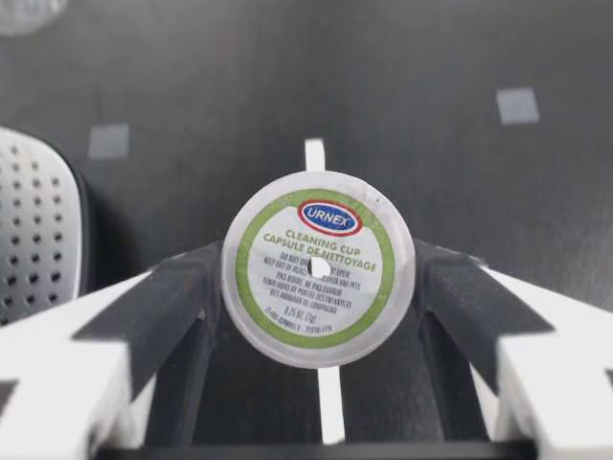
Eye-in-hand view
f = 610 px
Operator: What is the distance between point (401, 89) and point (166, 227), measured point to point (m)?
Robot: 0.137 metres.
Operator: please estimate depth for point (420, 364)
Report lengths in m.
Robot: 0.264 metres.
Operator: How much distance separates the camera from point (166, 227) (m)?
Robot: 0.294 metres.
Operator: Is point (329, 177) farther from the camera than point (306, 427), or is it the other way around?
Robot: Point (306, 427).
